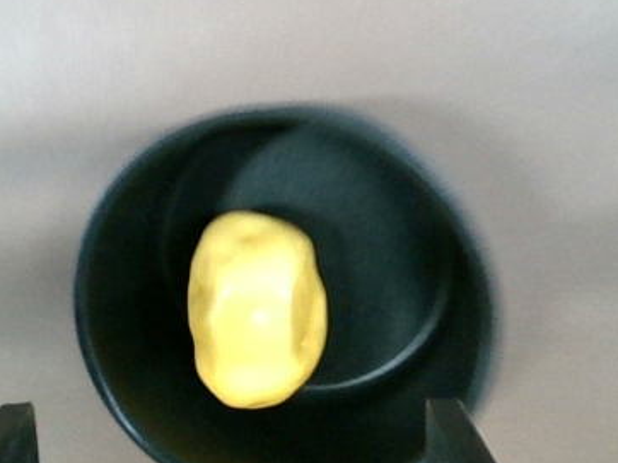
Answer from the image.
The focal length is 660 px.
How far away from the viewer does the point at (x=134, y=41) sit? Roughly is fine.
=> 13 in
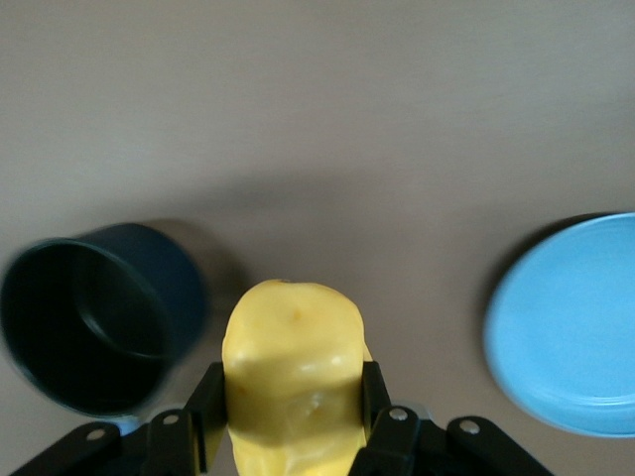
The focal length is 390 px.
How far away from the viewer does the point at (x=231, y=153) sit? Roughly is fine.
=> 14 in
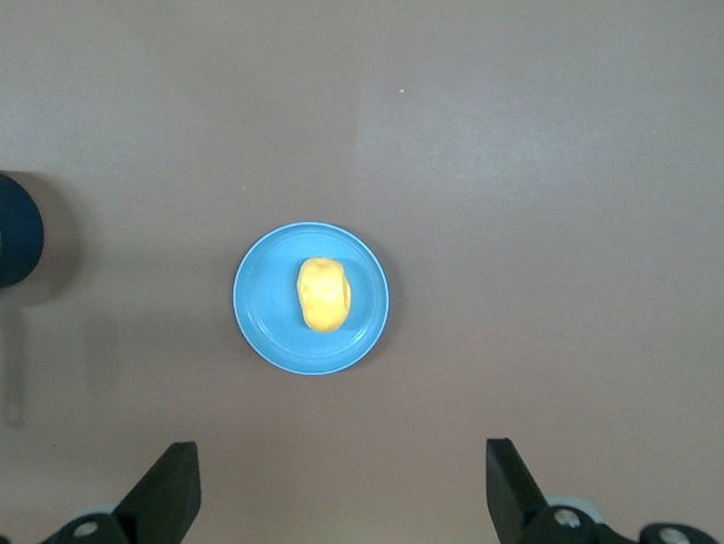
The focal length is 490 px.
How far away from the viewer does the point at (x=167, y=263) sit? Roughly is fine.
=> 26 in
